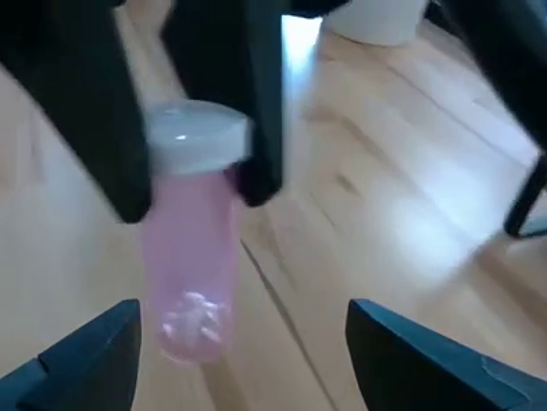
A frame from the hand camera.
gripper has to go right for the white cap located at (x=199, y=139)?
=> Nope
